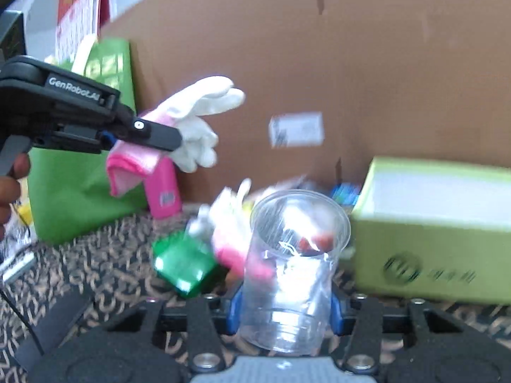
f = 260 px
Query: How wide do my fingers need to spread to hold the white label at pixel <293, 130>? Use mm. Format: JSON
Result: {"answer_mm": 49}
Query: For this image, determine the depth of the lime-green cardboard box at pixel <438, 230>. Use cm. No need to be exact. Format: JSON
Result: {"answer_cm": 18}
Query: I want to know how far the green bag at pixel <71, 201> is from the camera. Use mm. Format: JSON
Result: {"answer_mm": 393}
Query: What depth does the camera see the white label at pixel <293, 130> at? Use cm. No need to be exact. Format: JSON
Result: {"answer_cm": 37}
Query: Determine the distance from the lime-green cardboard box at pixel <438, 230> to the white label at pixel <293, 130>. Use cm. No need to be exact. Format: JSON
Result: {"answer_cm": 25}
